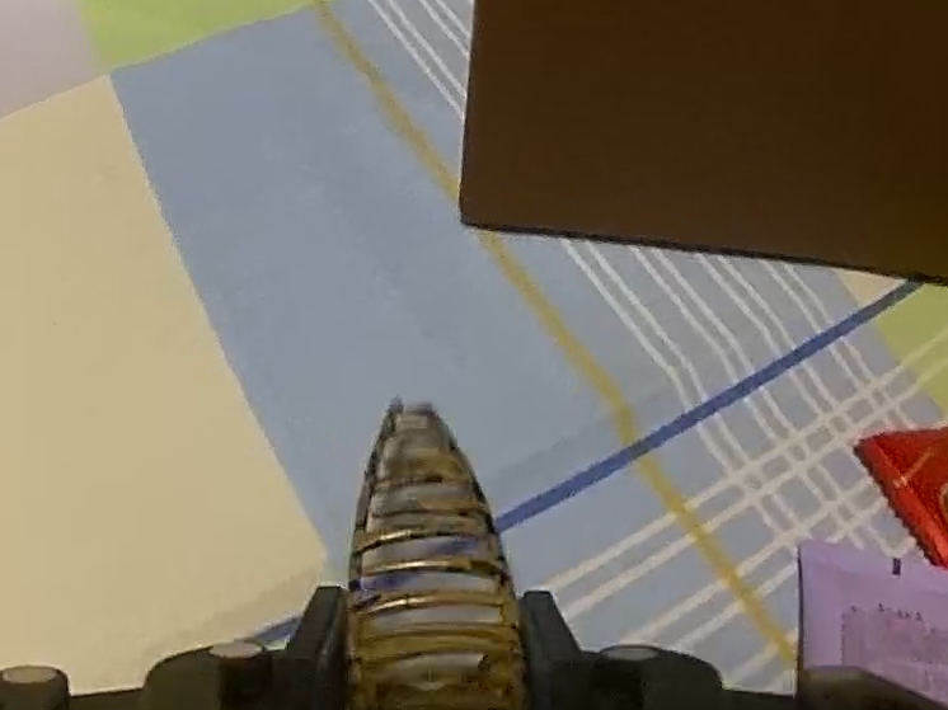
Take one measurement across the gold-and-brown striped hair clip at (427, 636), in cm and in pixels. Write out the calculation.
Physical size ≈ 2.4 cm
Endpoints: (345, 642), (523, 631)
Apparent size = √((523 − 345)² + (642 − 631)²) = 178 px
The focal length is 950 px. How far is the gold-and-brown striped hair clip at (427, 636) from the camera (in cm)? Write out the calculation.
Distance from the camera = focal length × physical size ÷ apparent size = 950 × 2.4 ÷ 178 = 12.8 cm
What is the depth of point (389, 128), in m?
0.247
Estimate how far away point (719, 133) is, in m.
0.194
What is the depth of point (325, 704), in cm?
11.0
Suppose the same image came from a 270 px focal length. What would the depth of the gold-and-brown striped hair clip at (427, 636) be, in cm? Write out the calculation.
Distance from the camera = focal length × physical size ÷ apparent size = 270 × 2.4 ÷ 178 = 3.6 cm
